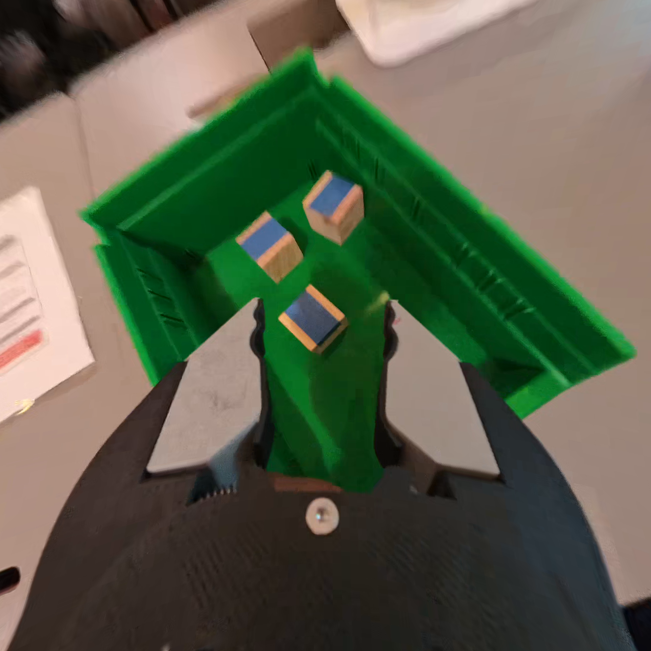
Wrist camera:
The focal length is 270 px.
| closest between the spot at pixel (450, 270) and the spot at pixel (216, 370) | spot at pixel (216, 370) |
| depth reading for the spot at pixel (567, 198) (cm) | 24.4 |
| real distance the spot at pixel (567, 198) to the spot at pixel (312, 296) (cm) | 24.5 |
